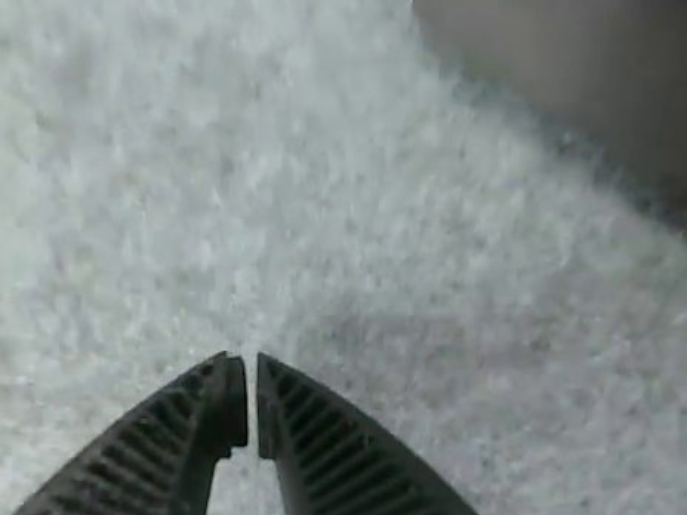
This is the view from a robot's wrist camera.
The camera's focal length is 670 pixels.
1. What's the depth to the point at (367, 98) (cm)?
Estimated at 14 cm.
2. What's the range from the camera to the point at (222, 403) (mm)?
It's about 114 mm away.
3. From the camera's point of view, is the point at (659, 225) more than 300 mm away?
No
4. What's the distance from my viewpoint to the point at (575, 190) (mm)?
About 146 mm from the camera.
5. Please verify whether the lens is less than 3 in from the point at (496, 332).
No
